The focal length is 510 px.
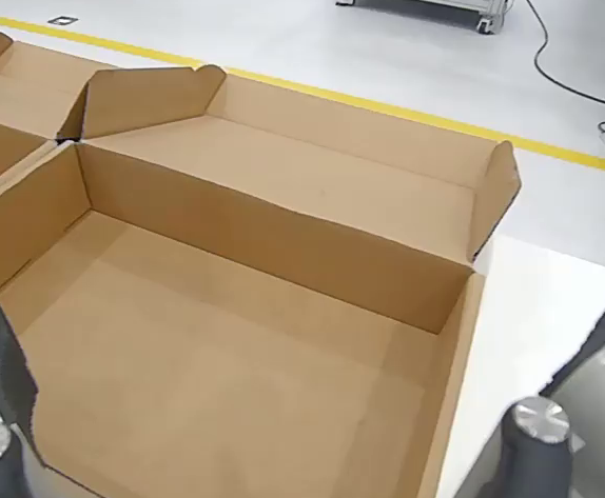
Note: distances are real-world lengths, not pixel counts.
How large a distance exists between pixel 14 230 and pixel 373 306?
27.2 centimetres

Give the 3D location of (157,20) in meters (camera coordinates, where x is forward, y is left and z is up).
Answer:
(2.572, 0.759, 1.166)

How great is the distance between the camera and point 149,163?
1.270 ft

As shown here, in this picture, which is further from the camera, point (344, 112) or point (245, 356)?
point (344, 112)

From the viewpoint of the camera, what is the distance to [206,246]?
411 mm

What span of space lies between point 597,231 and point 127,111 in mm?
1487

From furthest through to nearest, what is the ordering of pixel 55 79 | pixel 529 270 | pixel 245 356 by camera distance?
pixel 55 79, pixel 529 270, pixel 245 356

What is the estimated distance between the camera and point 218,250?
40.8 centimetres

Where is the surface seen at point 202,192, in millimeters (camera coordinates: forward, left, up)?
(382, 79, 43)

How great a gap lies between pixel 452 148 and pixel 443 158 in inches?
0.53

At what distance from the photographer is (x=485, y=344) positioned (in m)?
0.382

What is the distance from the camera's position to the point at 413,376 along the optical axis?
0.344 meters

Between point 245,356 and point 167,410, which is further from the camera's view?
point 245,356

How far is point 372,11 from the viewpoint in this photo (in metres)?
2.988

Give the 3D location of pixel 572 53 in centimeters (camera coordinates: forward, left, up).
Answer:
(258.0, -135.0, 98.8)

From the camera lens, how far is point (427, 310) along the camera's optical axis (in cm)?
36.3

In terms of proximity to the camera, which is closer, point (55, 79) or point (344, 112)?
point (344, 112)

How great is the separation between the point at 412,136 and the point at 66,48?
2.184 m

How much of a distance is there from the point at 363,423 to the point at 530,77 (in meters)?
2.446

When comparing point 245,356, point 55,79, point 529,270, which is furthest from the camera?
point 55,79

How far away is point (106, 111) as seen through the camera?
1.382 feet

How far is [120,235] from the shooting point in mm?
419

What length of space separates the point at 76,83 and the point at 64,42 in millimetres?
1963
